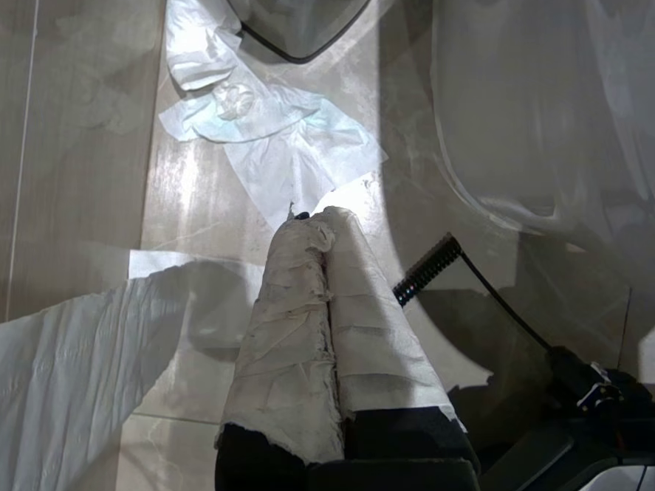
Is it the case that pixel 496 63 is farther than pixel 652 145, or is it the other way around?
pixel 496 63

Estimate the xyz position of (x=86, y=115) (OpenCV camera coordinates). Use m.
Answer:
(-0.198, -0.107, 0.378)

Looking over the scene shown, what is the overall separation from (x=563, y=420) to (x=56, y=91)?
488 mm

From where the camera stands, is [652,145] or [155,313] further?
[155,313]

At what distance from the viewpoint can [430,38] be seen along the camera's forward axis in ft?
1.974

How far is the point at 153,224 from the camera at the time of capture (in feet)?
1.859

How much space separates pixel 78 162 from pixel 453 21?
0.423 meters

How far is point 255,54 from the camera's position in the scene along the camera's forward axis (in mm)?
571

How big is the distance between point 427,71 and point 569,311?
1.122 feet

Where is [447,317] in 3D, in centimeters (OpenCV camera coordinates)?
(14.5, 8.9, 61.4)

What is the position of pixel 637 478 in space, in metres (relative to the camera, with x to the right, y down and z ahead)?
(0.217, 0.164, 0.365)

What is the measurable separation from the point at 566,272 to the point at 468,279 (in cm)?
12.3

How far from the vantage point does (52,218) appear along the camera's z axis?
0.339 metres

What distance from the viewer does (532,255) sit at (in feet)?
2.065

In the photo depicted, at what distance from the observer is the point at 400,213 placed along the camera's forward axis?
604 mm

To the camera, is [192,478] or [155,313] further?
[192,478]

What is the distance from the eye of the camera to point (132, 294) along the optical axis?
272mm

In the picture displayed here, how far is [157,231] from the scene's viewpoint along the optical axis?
1.862ft

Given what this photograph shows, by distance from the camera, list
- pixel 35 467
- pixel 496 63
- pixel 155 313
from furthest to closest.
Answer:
pixel 496 63, pixel 155 313, pixel 35 467

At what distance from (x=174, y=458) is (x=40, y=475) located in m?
0.444

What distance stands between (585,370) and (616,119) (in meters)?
0.282

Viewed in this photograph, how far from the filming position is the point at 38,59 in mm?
296

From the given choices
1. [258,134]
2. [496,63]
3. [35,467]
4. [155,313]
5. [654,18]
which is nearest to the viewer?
[35,467]
